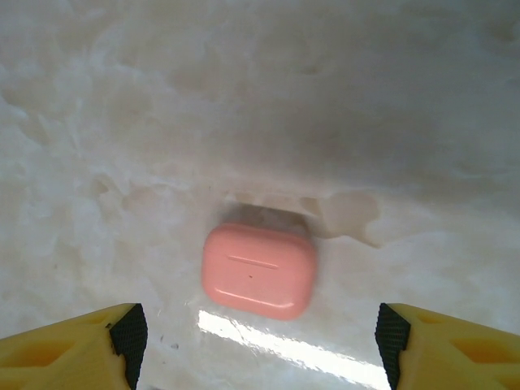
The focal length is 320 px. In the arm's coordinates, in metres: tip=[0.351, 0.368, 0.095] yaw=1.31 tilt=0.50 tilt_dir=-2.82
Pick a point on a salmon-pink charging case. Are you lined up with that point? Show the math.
Salmon-pink charging case: pixel (258, 271)
Going straight down, the gripper lands at: (298, 267)
Gap right in the picture: about -0.020 m
Gap up in the picture: about -0.003 m
Picture right, in the arm's axes = (cos(yaw), sin(yaw)) = (cos(1.31), sin(1.31)) = (0.258, 0.966)
Picture up, in the arm's axes = (-sin(yaw), cos(yaw)) = (-0.966, 0.258)
Move = gap right * picture right + gap up * picture up = -0.020 * (0.258, 0.966) + (-0.003) * (-0.966, 0.258) = (-0.002, -0.020) m
Goal = tip + move = (0.351, 0.368) + (-0.002, -0.020) = (0.349, 0.348) m
Distance to move = sqrt((-0.002)^2 + (-0.020)^2) = 0.02010 m
Lined up (within 0.02 m)? 0.02010 >= 0.02, so no
